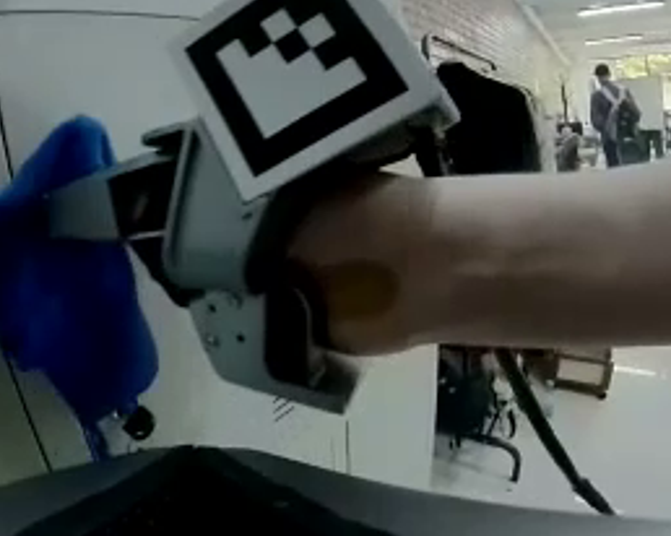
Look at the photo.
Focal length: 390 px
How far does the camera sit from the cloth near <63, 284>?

about 17.0 cm

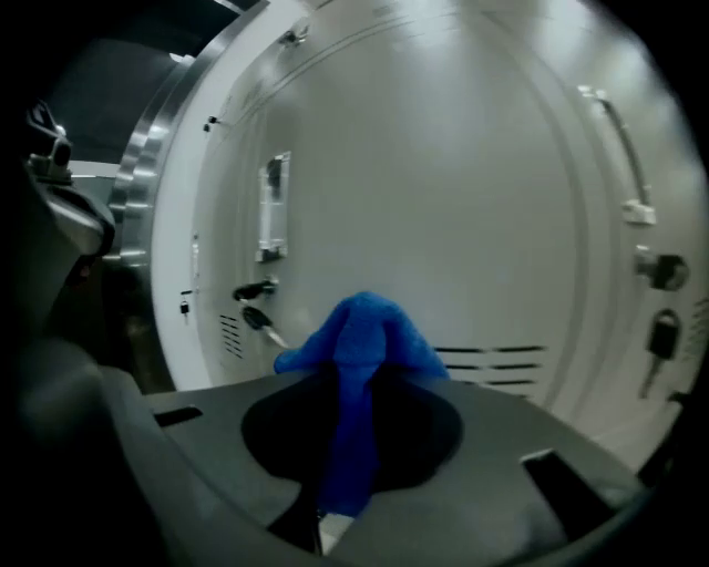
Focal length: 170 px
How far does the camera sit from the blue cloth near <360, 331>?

about 8.8 cm

